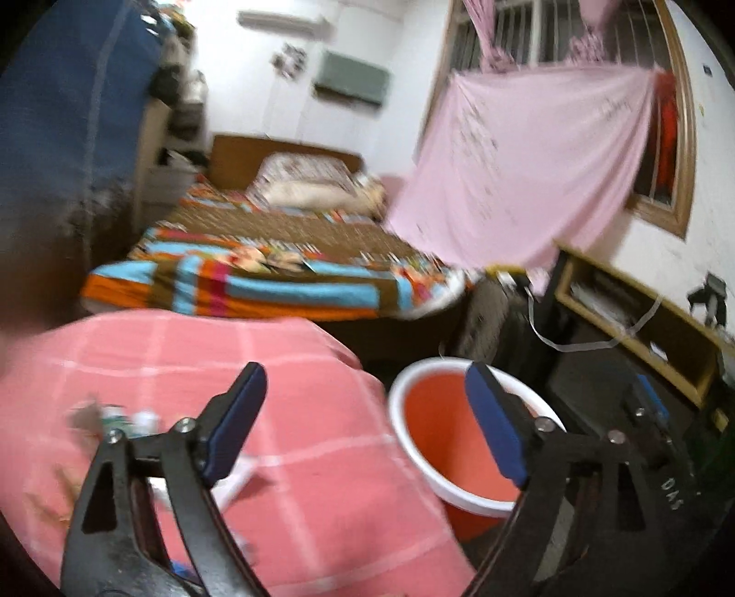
Prompt: 30 centimetres: is the surface at [306, 512] farther than that from the camera? Answer yes or no.
Response: no

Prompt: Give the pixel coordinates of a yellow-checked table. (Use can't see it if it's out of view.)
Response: can't see it

Prompt: Find a striped blanket and give the pixel. (Use can't see it if it's out of view.)
Response: [276, 275]

